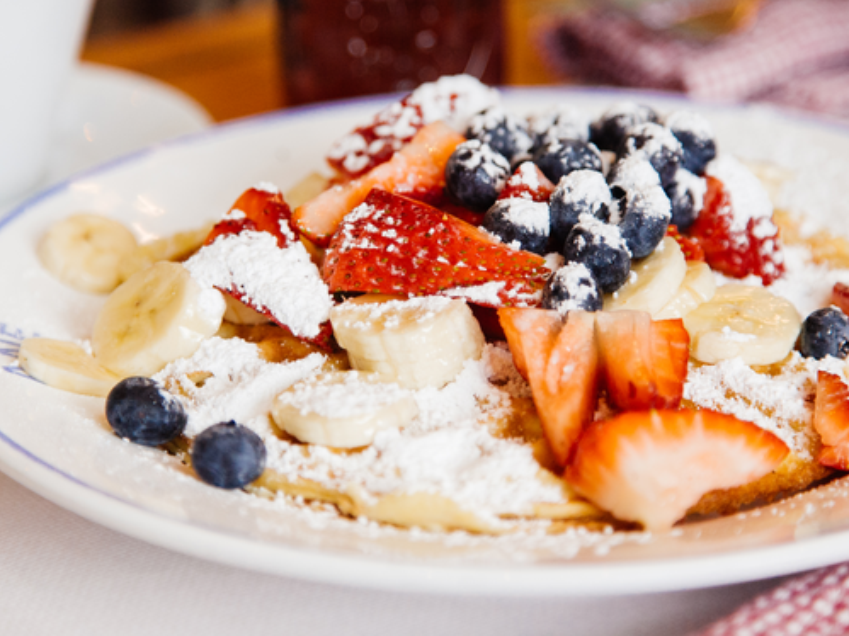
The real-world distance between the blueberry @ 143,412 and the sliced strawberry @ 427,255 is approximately 2.9 in.
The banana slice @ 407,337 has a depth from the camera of 13.1 in.
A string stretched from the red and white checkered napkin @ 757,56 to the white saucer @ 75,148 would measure 9.8 in.
